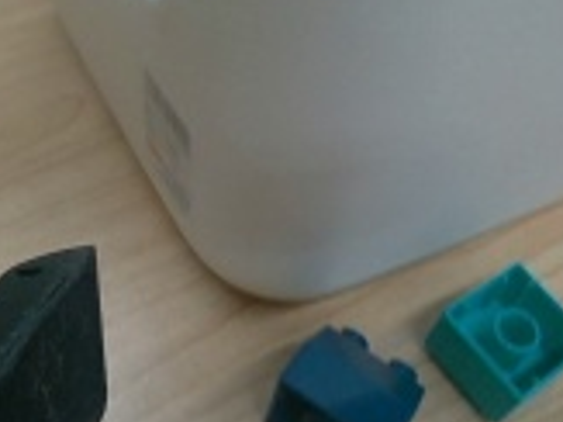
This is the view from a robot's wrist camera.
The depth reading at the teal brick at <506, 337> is 213 millimetres.
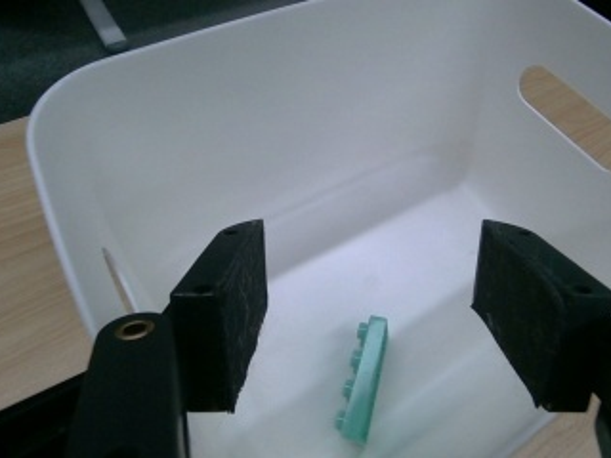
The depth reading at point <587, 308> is 66 millimetres.
